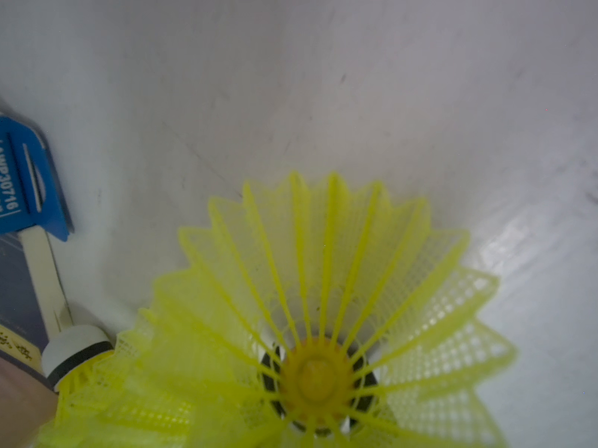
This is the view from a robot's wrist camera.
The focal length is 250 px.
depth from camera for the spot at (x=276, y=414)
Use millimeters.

72 millimeters

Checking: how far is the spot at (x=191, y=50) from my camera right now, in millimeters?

69 millimeters

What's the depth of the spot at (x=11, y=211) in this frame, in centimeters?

11.0 centimeters

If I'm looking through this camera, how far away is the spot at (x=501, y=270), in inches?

2.6 inches

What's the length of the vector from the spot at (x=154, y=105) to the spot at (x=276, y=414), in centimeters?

9.3 centimeters

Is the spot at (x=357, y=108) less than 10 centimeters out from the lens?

Yes

